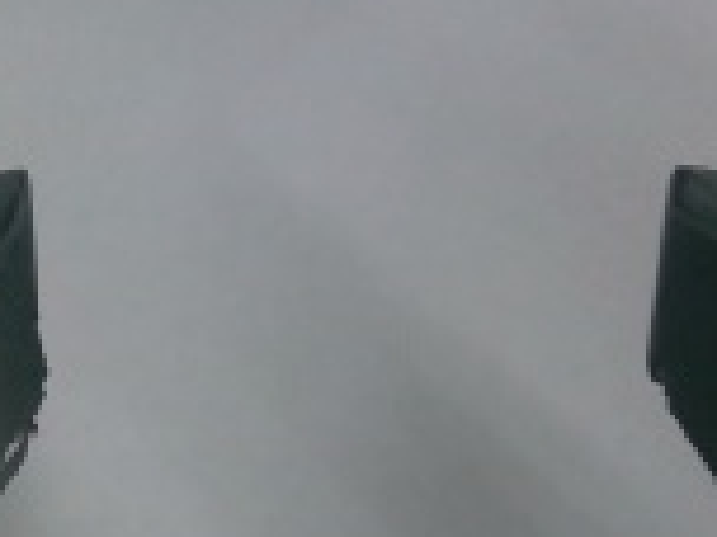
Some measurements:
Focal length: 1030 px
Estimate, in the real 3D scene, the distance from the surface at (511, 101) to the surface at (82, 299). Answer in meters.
about 0.078m
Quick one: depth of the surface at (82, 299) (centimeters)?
about 15.7cm
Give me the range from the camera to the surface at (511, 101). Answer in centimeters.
about 17.5cm
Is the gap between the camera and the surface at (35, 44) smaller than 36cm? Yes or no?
yes
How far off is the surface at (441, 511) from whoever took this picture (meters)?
about 0.145m
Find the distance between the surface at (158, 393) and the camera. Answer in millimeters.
about 151mm
